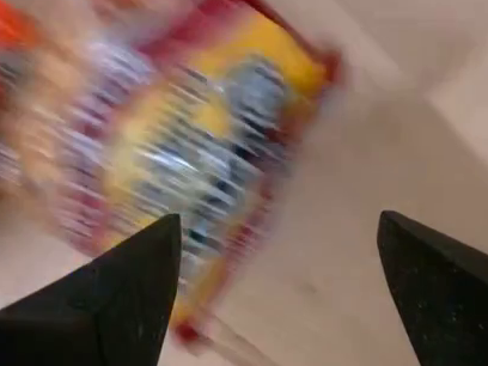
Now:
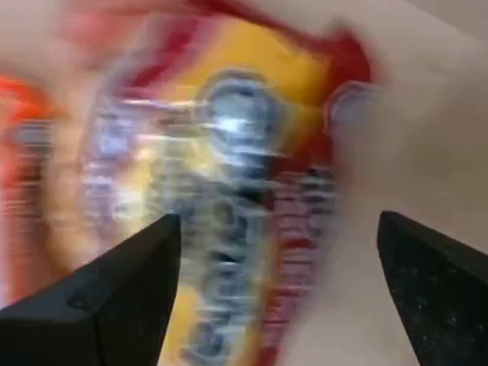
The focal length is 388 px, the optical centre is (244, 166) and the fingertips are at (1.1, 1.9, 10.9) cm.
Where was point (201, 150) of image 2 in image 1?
[213, 111]
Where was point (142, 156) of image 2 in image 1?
[150, 103]
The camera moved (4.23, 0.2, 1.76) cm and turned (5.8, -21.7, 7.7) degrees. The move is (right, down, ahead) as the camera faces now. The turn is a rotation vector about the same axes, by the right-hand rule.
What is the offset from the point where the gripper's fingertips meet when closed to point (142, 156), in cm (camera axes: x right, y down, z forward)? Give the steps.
Match in image 1: (150, 103)
Lens distortion: small
Corrected for the turn = (150, 103) rotated by (-5.8, 21.7, -7.7) degrees = (294, 147)
Disparity in x = 294 - 142 = 152 px
Pixels from centre = 294 - 244 = 50 px
Depth = (focal length · move right - pixels from centre · move ahead) / disparity = (388 · 4.23 - 50 · 1.76) / 152 = (1641.24 - 88) / 152 = 1553.24 / 152 = 10.2 cm
Right of the camera = (x - centre x) · depth / focal length = (142 - 244) · 10.2 / 388 = -2.7 cm
Down from the camera = (y - centre y) · depth / focal length = (156 - 166) · 10.2 / 388 = -0.3 cm
Offset = (right, down, depth) - fingertips = (-2.7, -0.3, 10.2) - (1.1, 1.9, 10.9) = (-3.8, -2.2, -0.7) cm
Would closing now pinch that exact spot? no
